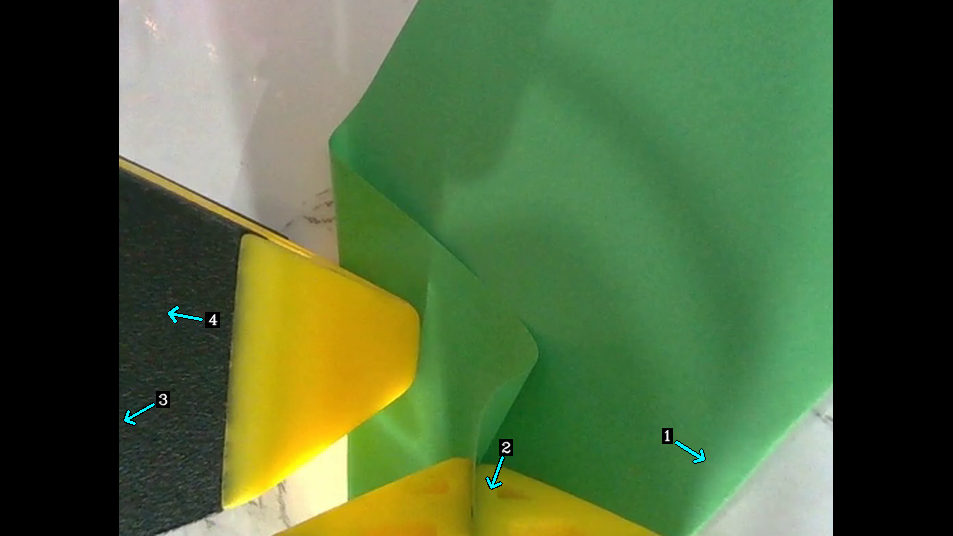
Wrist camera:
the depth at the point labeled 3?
The distance from the camera to the point labeled 3 is 6.0 cm.

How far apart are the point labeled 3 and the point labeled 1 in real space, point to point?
The vector from the point labeled 3 to the point labeled 1 has a length of 7.6 cm.

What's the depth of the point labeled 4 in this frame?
The depth of the point labeled 4 is 6.2 cm.

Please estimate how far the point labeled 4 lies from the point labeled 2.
A straight line from the point labeled 4 to the point labeled 2 would be 5.0 cm long.

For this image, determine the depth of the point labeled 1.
Seen from the camera, the point labeled 1 lies at a depth of 7.8 cm.

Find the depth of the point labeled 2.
The distance from the camera to the point labeled 2 is 7.9 cm.

